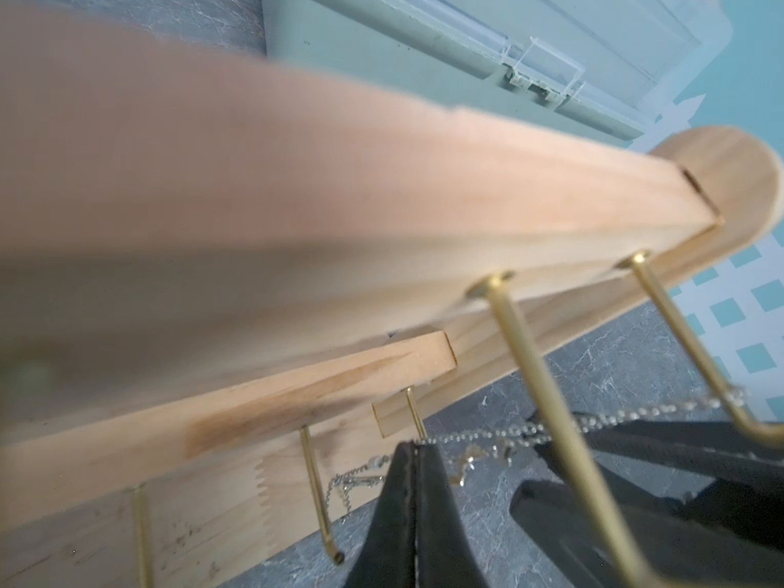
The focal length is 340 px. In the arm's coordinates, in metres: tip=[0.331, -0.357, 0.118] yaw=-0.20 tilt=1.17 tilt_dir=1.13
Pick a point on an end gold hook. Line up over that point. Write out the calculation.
End gold hook: at (690, 341)
Spot straight below the gripper: (317, 497)
Gap right in the image ≈ 0.016 m
Gap up in the image ≈ 0.009 m
Image right, in the arm's axes = (cos(yaw), sin(yaw)) = (cos(-0.20), sin(-0.20)) = (0.980, -0.199)
Image up, in the arm's axes = (-sin(yaw), cos(yaw)) = (0.199, 0.980)
Move = gap right × image right + gap up × image up = 0.016 × (0.980, -0.199) + 0.009 × (0.199, 0.980) = (0.017, 0.006) m
Target = tip + move = (0.331, -0.357) + (0.017, 0.006) = (0.348, -0.351) m
Distance to move = √(0.017² + 0.006²) = 0.018 m
Already lined up (within 0.02 m)? 0.018 < 0.02, so yes
